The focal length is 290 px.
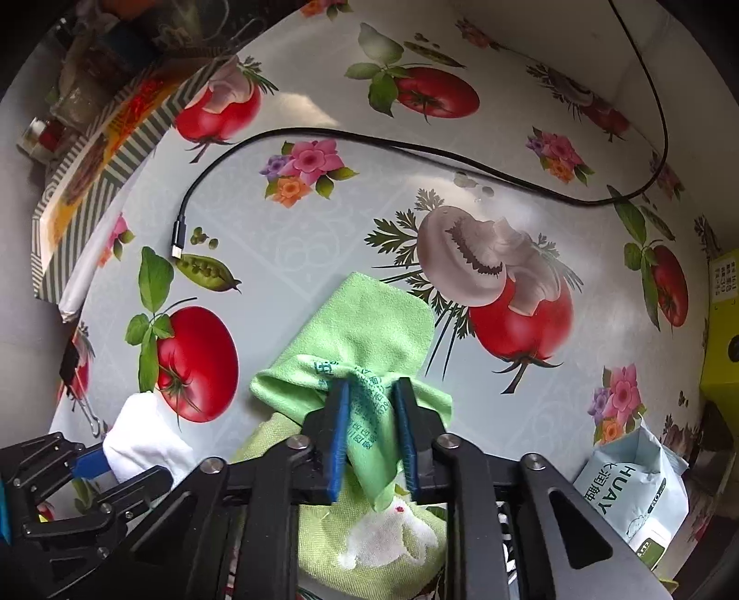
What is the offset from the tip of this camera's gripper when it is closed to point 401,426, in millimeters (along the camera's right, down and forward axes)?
(10, 2, -37)

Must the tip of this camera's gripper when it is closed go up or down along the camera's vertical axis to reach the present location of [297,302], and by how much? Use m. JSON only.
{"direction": "up", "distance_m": 0.042}

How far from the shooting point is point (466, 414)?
12.7cm

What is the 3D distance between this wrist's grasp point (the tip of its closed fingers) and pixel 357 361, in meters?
0.02

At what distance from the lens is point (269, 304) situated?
14.3cm

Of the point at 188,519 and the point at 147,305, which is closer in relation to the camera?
the point at 188,519

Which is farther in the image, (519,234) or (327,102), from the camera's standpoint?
(327,102)

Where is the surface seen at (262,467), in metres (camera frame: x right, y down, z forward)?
(-0.029, 0.041, 0.064)

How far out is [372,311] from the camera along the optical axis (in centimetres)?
13.7

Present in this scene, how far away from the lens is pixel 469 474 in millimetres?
62

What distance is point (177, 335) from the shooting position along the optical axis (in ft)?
0.47

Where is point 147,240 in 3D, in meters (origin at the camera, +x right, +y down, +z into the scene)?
(-0.161, -0.053, 0.156)

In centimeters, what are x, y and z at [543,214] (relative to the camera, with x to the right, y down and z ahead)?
(10.7, -6.1, 14.3)

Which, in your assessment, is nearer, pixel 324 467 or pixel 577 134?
pixel 324 467

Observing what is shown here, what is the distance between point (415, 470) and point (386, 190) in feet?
0.46

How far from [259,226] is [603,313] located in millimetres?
215

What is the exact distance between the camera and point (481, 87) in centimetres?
16.4

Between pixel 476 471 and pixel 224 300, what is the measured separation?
0.15 metres

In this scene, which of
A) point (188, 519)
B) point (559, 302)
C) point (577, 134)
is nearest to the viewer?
point (188, 519)

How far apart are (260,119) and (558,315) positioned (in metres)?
0.23

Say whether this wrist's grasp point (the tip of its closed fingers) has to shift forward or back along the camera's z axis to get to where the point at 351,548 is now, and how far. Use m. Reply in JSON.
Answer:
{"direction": "back", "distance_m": 0.041}

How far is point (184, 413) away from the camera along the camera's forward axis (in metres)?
0.14

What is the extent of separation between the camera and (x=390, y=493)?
0.10 m

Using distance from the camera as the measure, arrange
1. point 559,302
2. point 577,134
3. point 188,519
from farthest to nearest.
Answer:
point 577,134, point 559,302, point 188,519

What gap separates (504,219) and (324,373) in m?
0.13

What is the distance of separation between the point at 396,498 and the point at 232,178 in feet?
0.69

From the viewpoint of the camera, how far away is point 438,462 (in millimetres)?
72
